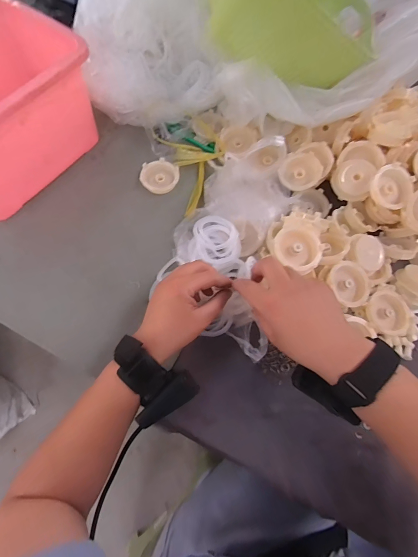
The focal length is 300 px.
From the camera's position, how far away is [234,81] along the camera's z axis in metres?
0.405

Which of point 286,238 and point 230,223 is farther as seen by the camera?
point 230,223

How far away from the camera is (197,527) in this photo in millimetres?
406

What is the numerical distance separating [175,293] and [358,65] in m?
0.393

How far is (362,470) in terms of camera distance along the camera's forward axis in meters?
0.338

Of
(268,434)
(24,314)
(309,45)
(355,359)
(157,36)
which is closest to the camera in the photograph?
(355,359)

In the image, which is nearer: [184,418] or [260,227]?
[184,418]

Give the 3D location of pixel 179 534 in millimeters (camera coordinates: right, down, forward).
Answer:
(-40, 349, 411)

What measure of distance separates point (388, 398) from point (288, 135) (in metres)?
0.406

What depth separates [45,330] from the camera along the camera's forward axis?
0.385m

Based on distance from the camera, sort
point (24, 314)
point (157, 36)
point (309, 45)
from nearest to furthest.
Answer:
point (24, 314)
point (309, 45)
point (157, 36)

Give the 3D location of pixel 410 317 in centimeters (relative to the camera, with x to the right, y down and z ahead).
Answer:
(26.2, 5.1, 39.1)

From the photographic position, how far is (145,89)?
475 mm

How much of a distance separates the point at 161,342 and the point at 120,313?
119mm

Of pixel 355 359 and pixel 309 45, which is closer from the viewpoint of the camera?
pixel 355 359

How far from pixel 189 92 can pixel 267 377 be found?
46.2cm

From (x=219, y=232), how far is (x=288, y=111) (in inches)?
7.54

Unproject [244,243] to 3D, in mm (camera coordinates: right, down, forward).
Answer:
(48, -49, 411)

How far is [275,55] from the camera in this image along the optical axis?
476 mm

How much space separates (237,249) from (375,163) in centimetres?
22.7

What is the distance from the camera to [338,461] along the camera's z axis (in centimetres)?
33.4

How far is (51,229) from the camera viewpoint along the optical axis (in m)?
0.448

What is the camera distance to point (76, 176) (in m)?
0.481
